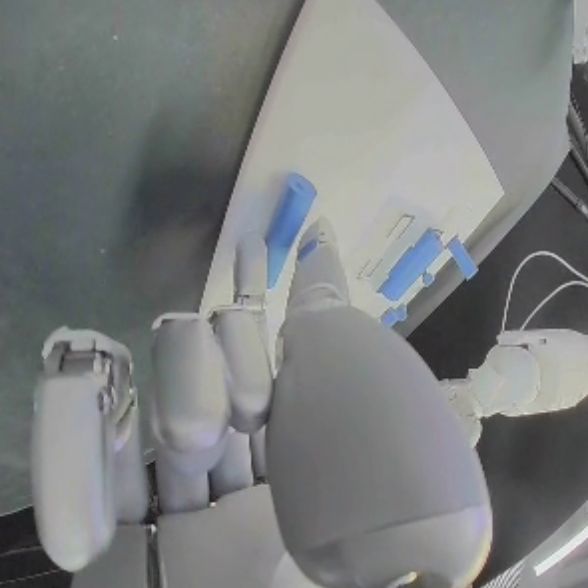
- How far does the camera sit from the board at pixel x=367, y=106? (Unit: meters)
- Around 0.108m.
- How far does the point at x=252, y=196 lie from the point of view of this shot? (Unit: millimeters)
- Around 113mm.
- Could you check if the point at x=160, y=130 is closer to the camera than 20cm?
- Yes.
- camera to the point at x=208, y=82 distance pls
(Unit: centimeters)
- Around 7.5cm.
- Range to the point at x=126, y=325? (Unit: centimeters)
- Around 12.7cm.
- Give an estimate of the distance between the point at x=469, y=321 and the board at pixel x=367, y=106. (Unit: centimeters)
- Around 76.7cm.
